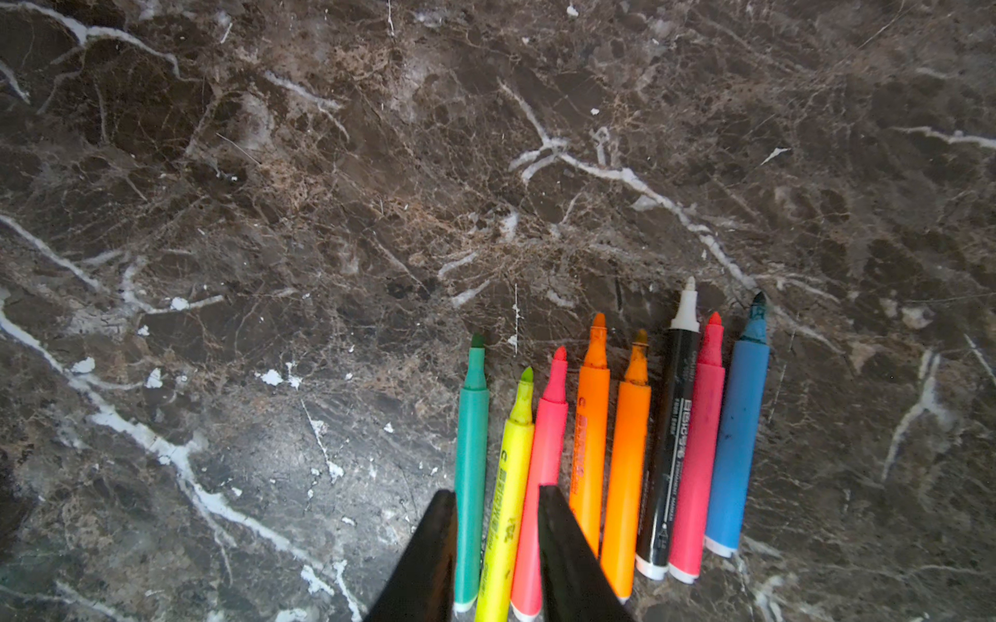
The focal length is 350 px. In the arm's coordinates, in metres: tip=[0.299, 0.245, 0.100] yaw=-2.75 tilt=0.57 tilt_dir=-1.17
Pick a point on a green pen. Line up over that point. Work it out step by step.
Green pen: pixel (470, 430)
Going straight down, the gripper lands at: (499, 434)
Gap right in the picture ≈ -0.014 m
Gap up in the picture ≈ 0.003 m
Picture right, in the arm's axes = (cos(yaw), sin(yaw)) = (cos(-2.75), sin(-2.75)) = (-0.924, -0.382)
Picture up, in the arm's axes = (-sin(yaw), cos(yaw)) = (0.382, -0.924)
Move = gap right * picture right + gap up * picture up = -0.014 * (-0.924, -0.382) + 0.003 * (0.382, -0.924) = (0.014, 0.003) m
Goal = tip + move = (0.299, 0.245) + (0.014, 0.003) = (0.313, 0.248) m
Length of the move = sqrt(0.014^2 + 0.003^2) = 0.014 m
Lined up before moving (within 0.02 m)? 0.014 < 0.02, so yes
